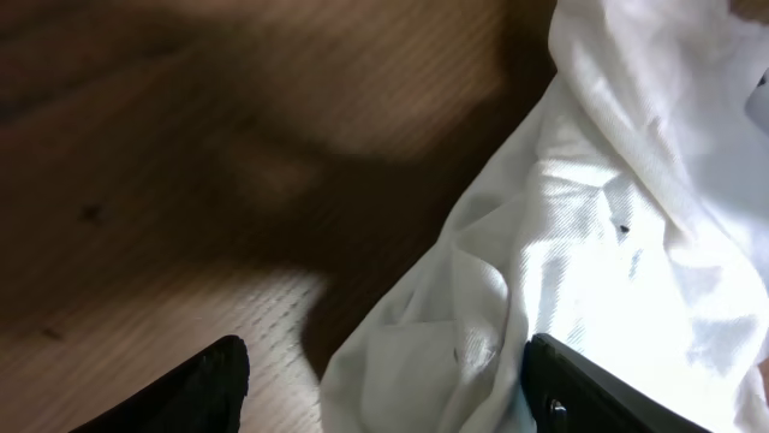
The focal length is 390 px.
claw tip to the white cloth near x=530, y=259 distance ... 4.5 centimeters
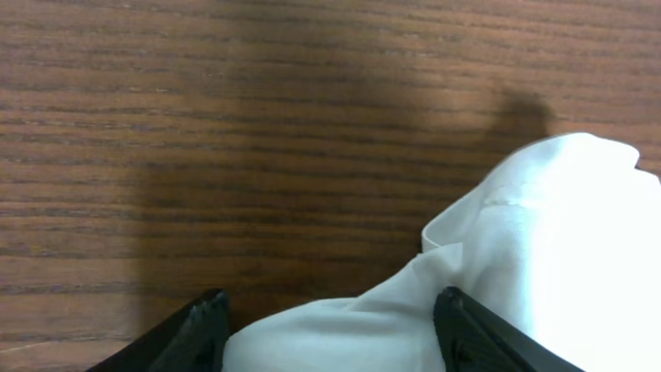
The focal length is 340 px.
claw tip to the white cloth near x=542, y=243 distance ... 6.3 centimeters
